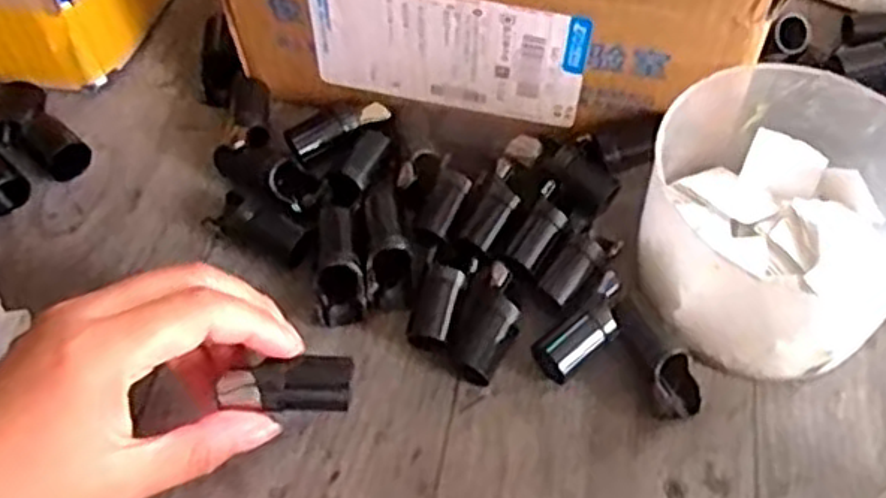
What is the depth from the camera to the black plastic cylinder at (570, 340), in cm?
36.8
